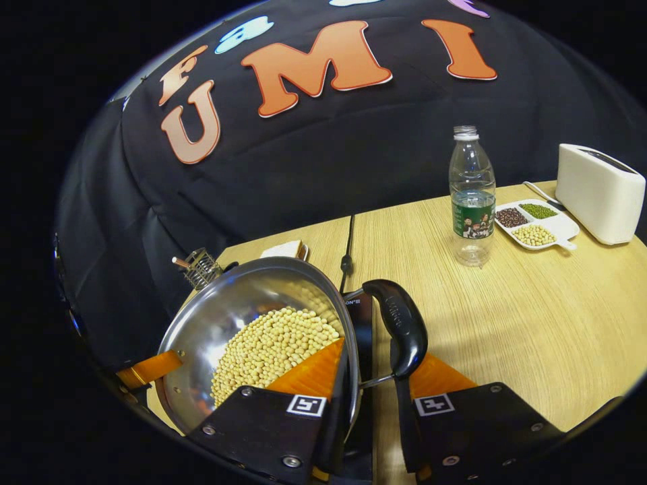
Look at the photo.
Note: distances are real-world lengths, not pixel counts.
Question: Distance from point (188,289) to point (231,331)? Reply in plain English.
Answer: A straight line from point (231,331) to point (188,289) would be 0.566 m long.

Question: I need to know if point (188,289) is closer than 1 m to the camera.
Answer: Yes

Question: How far is point (327,190) from where the picture was taken? Reply in plain English.
Answer: The camera sees point (327,190) at a depth of 0.568 m.

Question: Is it point (231,331) or point (292,401) that's farther from the camera? Reply in plain English.
Answer: Looking at point (231,331) and point (292,401), the one further back is point (231,331).

Question: hey which is further back, point (391,300) or point (245,114)
Reply in plain English.
Answer: In this photo, of point (391,300) and point (245,114), the more distant one is point (245,114).

Question: Camera distance of point (278,136)? Reply in plain English.
Answer: Point (278,136) is at a depth of 0.486 m.

